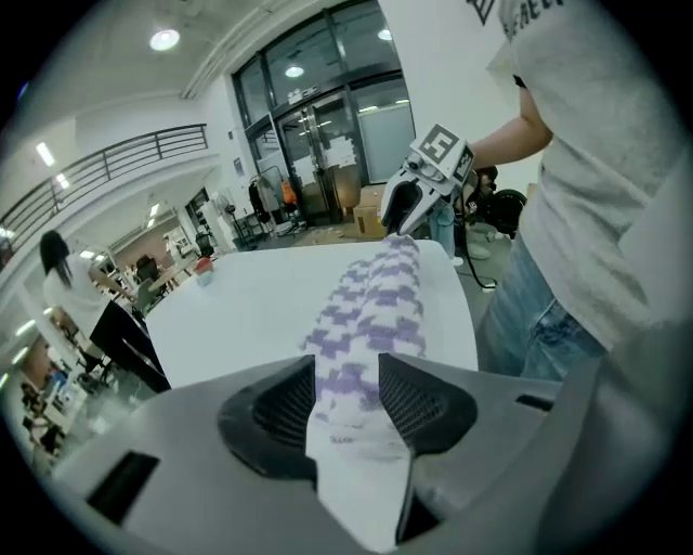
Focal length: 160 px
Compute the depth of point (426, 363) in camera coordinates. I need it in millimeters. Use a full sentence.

Looking through the camera, point (426, 363) is about 70 mm away.

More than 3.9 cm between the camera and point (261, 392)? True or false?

True.

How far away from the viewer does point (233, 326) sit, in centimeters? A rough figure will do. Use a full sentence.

Point (233, 326) appears at a camera distance of 32 cm.

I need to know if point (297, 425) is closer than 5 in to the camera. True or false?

True.

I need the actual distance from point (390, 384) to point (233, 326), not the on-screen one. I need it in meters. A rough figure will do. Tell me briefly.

Straight-line distance, point (390, 384) to point (233, 326): 0.37 m.

